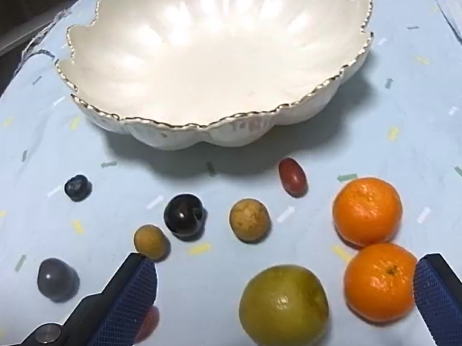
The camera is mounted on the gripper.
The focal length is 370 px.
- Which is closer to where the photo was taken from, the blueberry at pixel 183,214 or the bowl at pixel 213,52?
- The blueberry.
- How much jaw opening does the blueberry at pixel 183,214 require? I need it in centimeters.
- Around 2.8 cm.
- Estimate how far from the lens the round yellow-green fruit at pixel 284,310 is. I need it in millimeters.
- Around 172 mm.
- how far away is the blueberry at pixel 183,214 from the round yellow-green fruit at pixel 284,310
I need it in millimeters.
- Around 97 mm.
